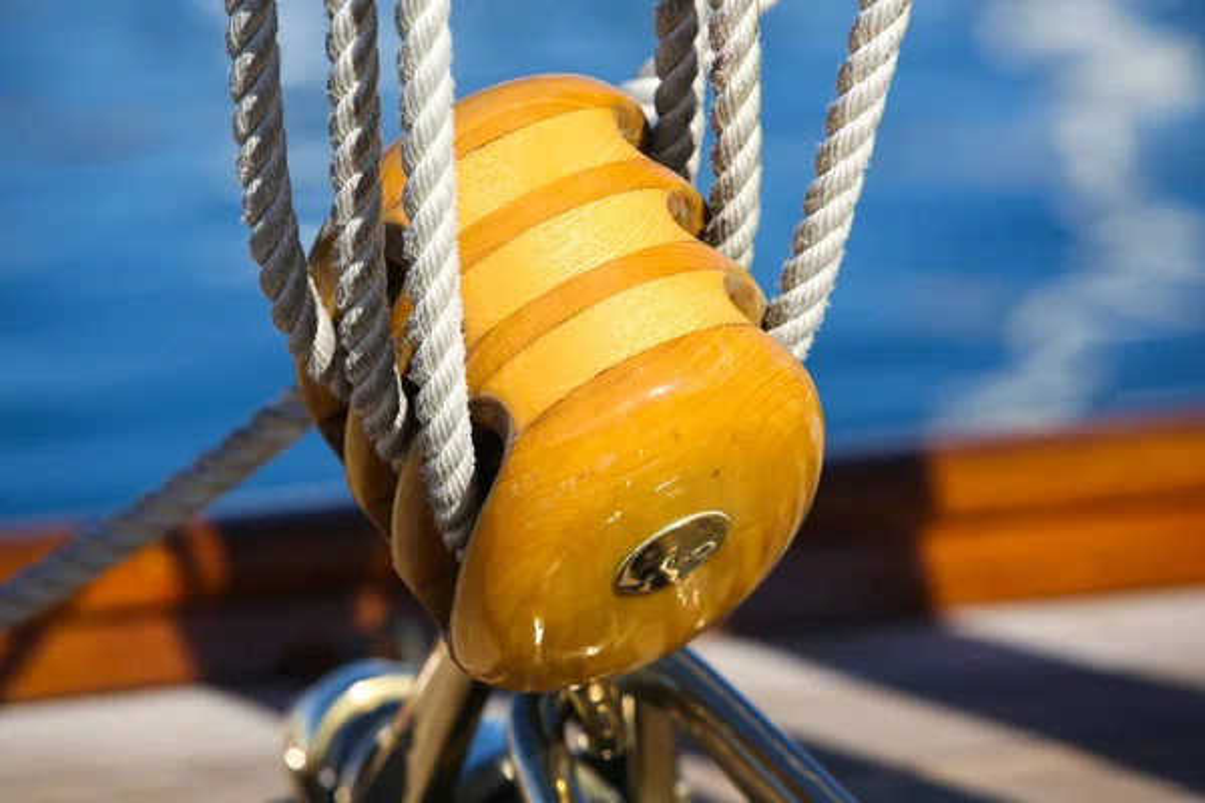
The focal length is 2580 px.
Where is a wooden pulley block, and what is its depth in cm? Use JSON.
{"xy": [589, 402], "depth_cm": 65.4}
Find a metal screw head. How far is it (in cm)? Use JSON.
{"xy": [671, 553], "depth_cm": 67.3}
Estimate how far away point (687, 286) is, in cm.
67.6
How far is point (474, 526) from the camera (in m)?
0.670
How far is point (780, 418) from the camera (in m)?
0.671
